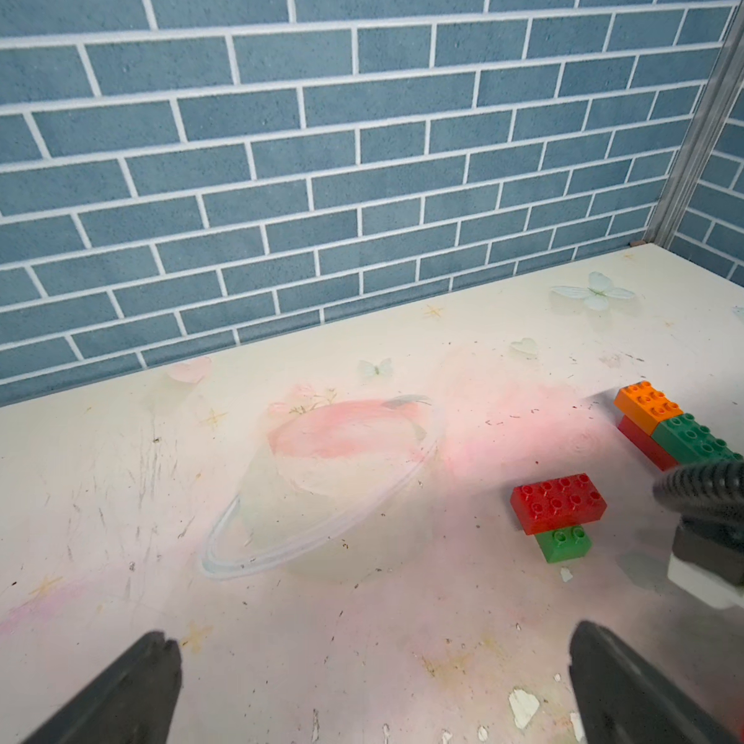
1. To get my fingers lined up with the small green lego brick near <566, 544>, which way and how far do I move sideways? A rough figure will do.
Estimate: 6 inches to the right.
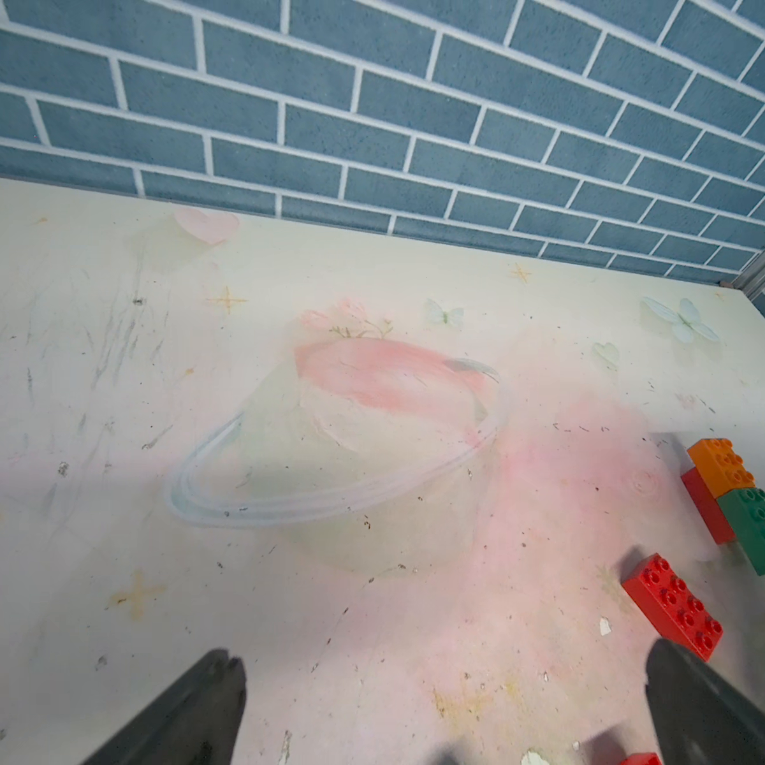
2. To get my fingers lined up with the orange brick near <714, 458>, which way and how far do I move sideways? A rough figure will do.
Estimate: 9 inches to the right.
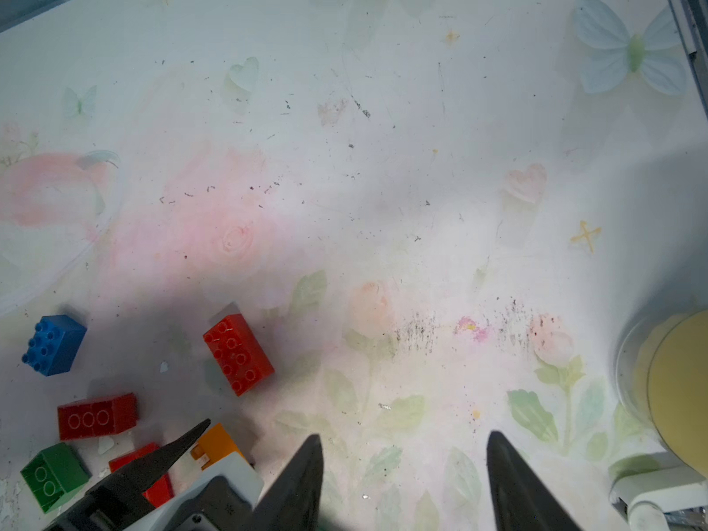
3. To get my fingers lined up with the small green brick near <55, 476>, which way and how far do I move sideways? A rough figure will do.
Estimate: 13 inches to the left.
